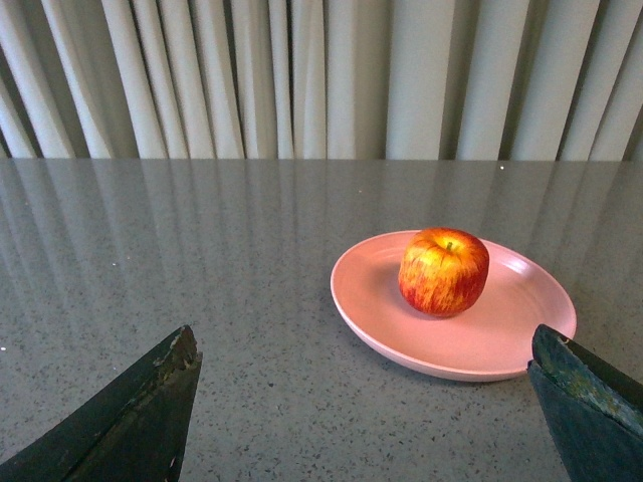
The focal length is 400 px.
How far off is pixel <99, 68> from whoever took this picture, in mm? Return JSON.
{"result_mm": 665}

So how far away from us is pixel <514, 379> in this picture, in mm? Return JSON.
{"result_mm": 283}

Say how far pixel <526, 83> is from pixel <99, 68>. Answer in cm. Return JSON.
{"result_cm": 71.8}

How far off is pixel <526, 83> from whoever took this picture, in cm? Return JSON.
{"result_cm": 67.1}

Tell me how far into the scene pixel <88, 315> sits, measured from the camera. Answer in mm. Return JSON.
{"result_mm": 342}

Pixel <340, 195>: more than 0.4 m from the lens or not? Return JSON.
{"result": true}

